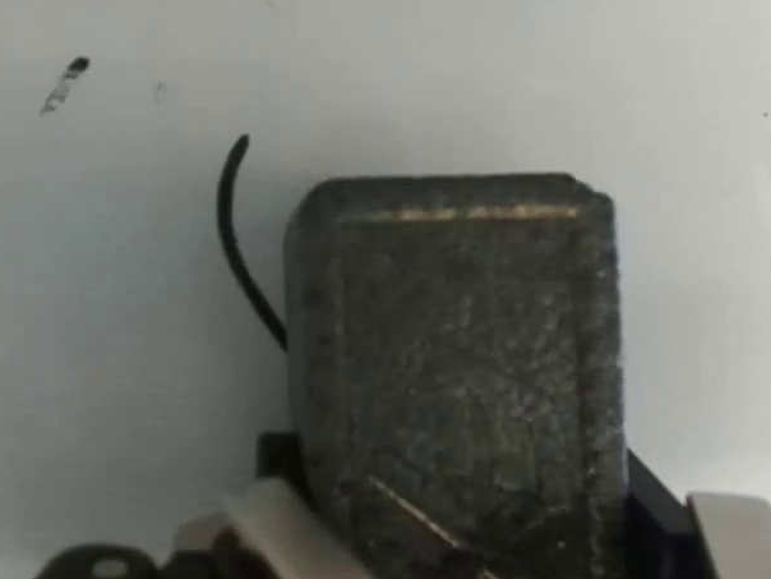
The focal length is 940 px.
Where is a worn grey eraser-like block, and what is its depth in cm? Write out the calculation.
Location: (453, 299)
Edge pixels: (303, 445), (622, 433)
Apparent size = √((622 − 303)² + (445 − 433)²) = 319 px
Physical size ≈ 4.7 cm
Distance from the camera = focal length × physical size ÷ apparent size = 940 × 4.7 ÷ 319 = 13.8 cm
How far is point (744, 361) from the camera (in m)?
0.19
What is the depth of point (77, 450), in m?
0.17
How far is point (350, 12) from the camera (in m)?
0.19
